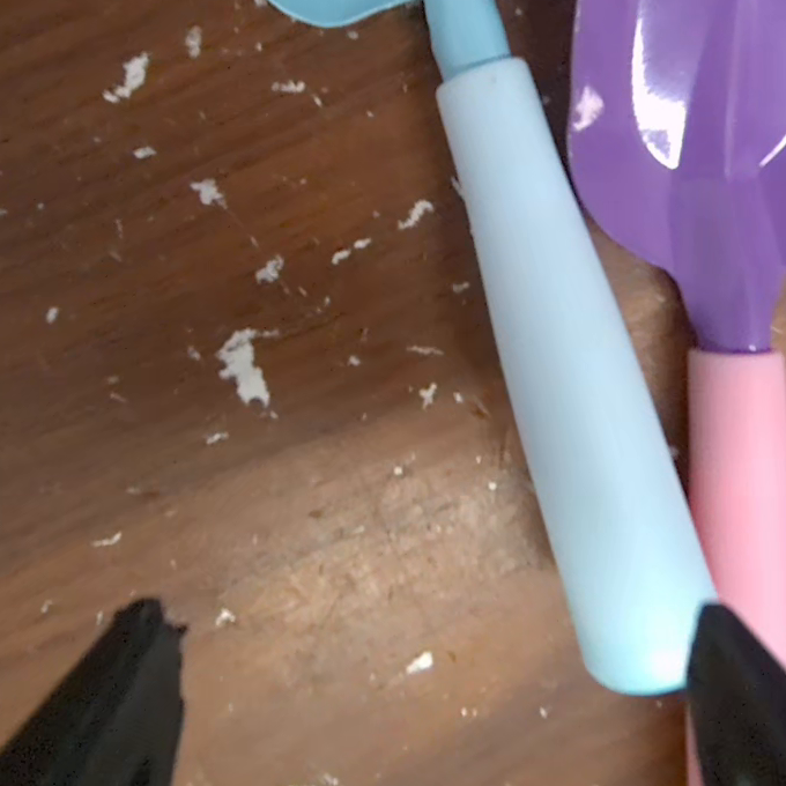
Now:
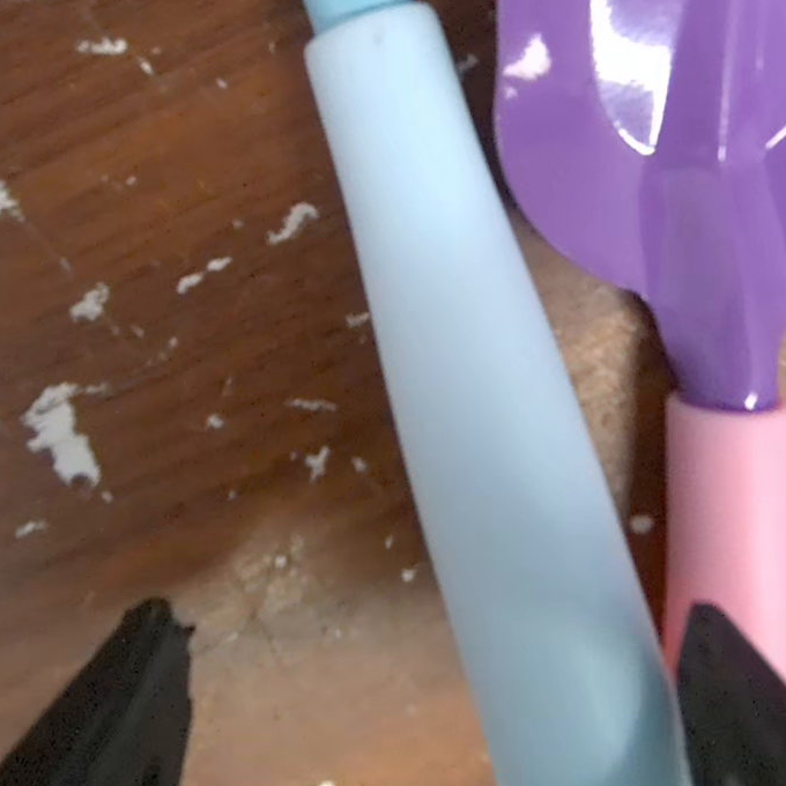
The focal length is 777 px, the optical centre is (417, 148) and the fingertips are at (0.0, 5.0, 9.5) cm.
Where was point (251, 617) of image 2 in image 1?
[374, 514]
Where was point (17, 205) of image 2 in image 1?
[223, 197]
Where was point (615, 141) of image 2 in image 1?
[650, 159]
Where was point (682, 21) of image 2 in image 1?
[697, 75]
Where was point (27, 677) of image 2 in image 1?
[204, 556]
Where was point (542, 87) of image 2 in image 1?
[598, 120]
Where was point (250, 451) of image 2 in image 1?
[379, 384]
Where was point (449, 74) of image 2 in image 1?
[537, 107]
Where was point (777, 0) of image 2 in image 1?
[764, 61]
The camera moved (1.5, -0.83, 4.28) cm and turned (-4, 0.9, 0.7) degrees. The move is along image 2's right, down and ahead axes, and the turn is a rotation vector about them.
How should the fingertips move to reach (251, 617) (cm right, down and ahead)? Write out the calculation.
Same point in image 1: (374, 514)
Lens distortion: small
Without the rotation = (374, 514) rotated by (4, -0.9, -0.7) degrees = (367, 451)
Shift in y = 451 - 617 = -166 px
Pixels from centre = 451 - 148 = 303 px
Depth = (focal length × move down - pixels from centre × move ahead) / shift = (777 × (-0.83) - 303 × 4.28) / (-166) = (-644.91 - 1296.84) / (-166) = -1941.75 / (-166) = 11.7 cm
Right of the camera ≈ -2.5 cm
Down from the camera ≈ 6.6 cm
Offset = (right, down, depth) - fingertips = (-2.5, 6.6, 11.7) - (0.0, 5.0, 9.5) = (-2.5, 1.6, 2.2) cm
Is that point where the fingertips would close? no
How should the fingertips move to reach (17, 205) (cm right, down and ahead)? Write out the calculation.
Same point in image 1: (223, 197)
Lens distortion: small
Without the rotation = (223, 197) rotated by (4, -0.9, -0.7) degrees = (211, 145)
Shift in x = 211 - 17 = 194 px
Pixels from centre = 211 - 417 = -206 px
Depth = (focal length × move right - pixels from centre × move ahead) / shift = (777 × 1.5 - (-206) × 4.28) / 194 = (1165.5 - (-881.68)) / 194 = 2047.18 / 194 = 10.6 cm
Right of the camera = (x - centre x) × depth / focal length = (17 - 417) × 10.6 / 777 = -5.5 cm
Down from the camera = (y - centre y) × depth / focal length = (205 - 148) × 10.6 / 777 = 0.8 cm
Offset = (right, down, depth) - fingertips = (-5.5, 0.8, 10.6) - (0.0, 5.0, 9.5) = (-5.5, -4.2, 1.1) cm
Is that point where the fingertips would close? no
